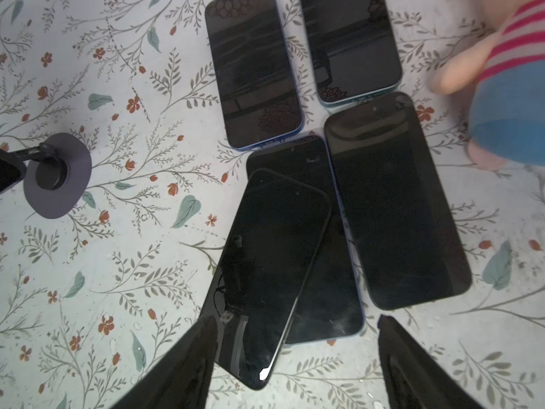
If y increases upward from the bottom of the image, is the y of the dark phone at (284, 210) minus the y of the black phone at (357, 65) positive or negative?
negative
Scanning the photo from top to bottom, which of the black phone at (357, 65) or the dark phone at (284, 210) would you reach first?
the black phone
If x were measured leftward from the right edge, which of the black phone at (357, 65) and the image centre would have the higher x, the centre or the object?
the centre
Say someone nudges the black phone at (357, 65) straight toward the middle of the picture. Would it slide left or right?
left
